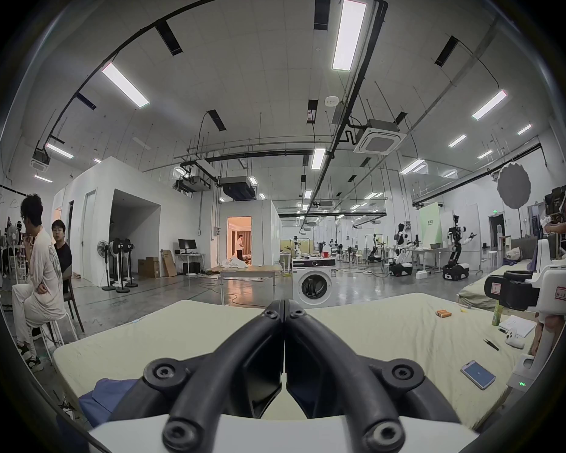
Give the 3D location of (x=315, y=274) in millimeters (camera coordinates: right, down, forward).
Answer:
(440, 651, 2227)

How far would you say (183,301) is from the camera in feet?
3.735

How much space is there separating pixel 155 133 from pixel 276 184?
6.598 m

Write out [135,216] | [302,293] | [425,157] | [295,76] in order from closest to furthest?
[302,293], [295,76], [135,216], [425,157]

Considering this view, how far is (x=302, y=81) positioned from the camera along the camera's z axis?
11.895 ft

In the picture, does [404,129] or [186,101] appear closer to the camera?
[186,101]

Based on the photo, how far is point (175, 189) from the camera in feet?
18.005

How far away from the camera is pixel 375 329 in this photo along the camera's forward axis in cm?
69.5

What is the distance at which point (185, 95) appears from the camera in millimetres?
3641

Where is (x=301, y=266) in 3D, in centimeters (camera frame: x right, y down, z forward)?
(24.1, 52.9, 223.0)

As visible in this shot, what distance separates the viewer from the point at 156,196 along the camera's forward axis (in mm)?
4511

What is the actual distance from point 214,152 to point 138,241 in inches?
189.65

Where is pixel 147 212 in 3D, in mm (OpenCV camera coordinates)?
(-4621, -492, 4705)

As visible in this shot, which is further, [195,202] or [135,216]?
[195,202]

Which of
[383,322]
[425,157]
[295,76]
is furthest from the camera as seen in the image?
[425,157]

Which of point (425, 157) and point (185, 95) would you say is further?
point (425, 157)

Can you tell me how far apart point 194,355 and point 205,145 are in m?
7.265

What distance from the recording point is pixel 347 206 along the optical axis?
9225 millimetres

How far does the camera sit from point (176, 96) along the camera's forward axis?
3.566m

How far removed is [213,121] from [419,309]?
22.577 ft

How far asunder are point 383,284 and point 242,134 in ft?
22.502

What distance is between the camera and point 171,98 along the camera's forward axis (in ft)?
11.778

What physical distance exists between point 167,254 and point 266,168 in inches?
254.58
